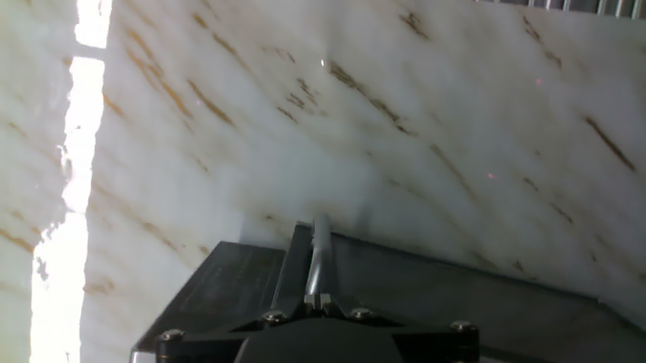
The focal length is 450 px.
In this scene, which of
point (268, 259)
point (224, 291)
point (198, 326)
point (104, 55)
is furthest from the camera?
point (104, 55)

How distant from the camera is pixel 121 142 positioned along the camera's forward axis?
52.4 cm

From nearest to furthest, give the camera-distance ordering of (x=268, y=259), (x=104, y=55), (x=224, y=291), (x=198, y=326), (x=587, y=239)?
1. (x=198, y=326)
2. (x=224, y=291)
3. (x=268, y=259)
4. (x=104, y=55)
5. (x=587, y=239)

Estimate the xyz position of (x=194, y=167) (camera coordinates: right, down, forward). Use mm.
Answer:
(-153, -11, 529)

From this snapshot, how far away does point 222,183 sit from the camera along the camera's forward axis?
0.532m

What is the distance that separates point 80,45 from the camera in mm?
508

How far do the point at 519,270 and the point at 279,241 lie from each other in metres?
0.290

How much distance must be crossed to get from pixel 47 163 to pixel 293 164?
0.923 ft

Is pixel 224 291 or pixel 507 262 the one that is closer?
pixel 224 291

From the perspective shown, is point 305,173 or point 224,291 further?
point 305,173

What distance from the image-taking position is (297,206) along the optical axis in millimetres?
537

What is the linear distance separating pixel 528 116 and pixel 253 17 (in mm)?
330

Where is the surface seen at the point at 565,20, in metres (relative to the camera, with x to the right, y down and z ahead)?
(0.267, -0.175, 0.510)

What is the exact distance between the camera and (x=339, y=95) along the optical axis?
518 millimetres

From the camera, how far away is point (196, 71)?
1.684ft

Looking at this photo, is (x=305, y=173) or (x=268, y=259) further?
(x=305, y=173)

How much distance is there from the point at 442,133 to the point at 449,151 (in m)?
0.023

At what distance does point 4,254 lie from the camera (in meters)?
0.541

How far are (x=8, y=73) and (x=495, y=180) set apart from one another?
567 mm

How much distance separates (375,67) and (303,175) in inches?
5.87

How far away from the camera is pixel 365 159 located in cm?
52.9

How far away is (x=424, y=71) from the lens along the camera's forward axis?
20.29 inches

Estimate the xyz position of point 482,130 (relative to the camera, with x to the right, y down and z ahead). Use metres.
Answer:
(0.180, -0.054, 0.526)
